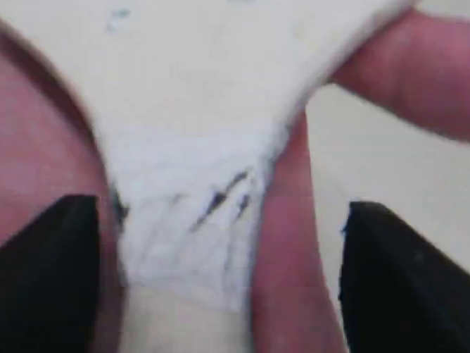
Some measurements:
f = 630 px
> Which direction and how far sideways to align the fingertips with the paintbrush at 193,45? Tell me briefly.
Just about 0.5 centimeters left.
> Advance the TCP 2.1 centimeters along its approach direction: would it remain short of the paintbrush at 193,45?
no
